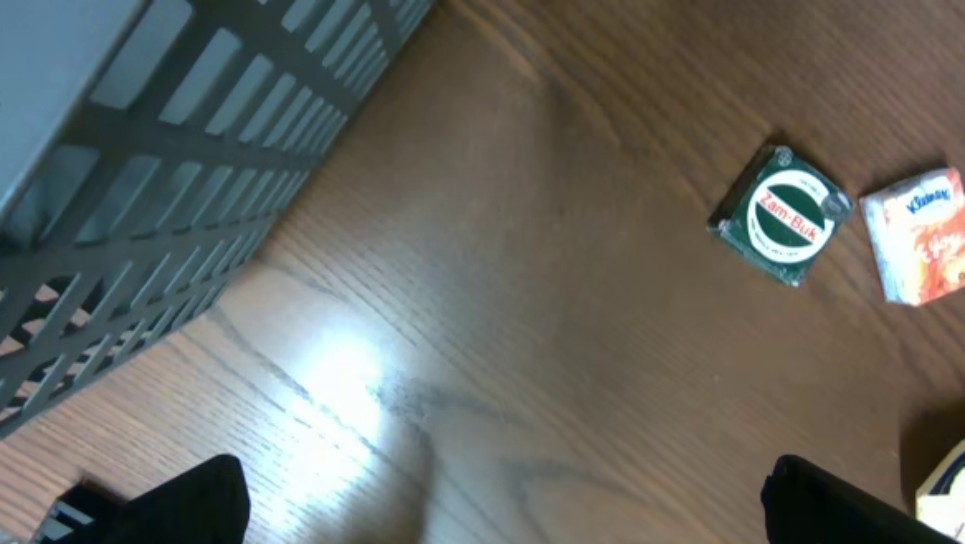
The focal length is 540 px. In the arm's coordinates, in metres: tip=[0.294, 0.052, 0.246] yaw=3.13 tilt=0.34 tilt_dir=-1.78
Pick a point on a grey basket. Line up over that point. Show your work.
Grey basket: pixel (139, 190)
Where the gripper would land: (473, 301)
Gap right in the picture ≈ -0.094 m
Gap up in the picture ≈ 0.056 m
Picture right, in the arm's axes = (cos(yaw), sin(yaw)) = (cos(3.13), sin(3.13)) = (-1.000, 0.012)
Picture up, in the arm's axes = (-sin(yaw), cos(yaw)) = (-0.012, -1.000)
Move = gap right × picture right + gap up × picture up = -0.094 × (-1.000, 0.012) + 0.056 × (-0.012, -1.000) = (0.093, -0.057) m
Goal = tip + move = (0.294, 0.052) + (0.093, -0.057) = (0.387, -0.005) m
Length of the move = √(0.093² + (-0.057)²) = 0.109 m
Already lined up (within 0.02 m)? 0.109 ≥ 0.02, so no
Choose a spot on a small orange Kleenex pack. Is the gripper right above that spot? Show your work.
Small orange Kleenex pack: pixel (917, 214)
Where the gripper would land: (473, 301)
Gap right in the picture ≈ 0.267 m
Gap up in the picture ≈ 0.058 m
Picture right, in the arm's axes = (cos(yaw), sin(yaw)) = (cos(3.13), sin(3.13)) = (-1.000, 0.012)
Picture up, in the arm's axes = (-sin(yaw), cos(yaw)) = (-0.012, -1.000)
Move = gap right × picture right + gap up × picture up = 0.267 × (-1.000, 0.012) + 0.058 × (-0.012, -1.000) = (-0.268, -0.055) m
Goal = tip + move = (0.294, 0.052) + (-0.268, -0.055) = (0.026, -0.003) m
Length of the move = √((-0.268)² + (-0.055)²) = 0.274 m
Lined up (within 0.02 m)? 0.274 ≥ 0.02, so no
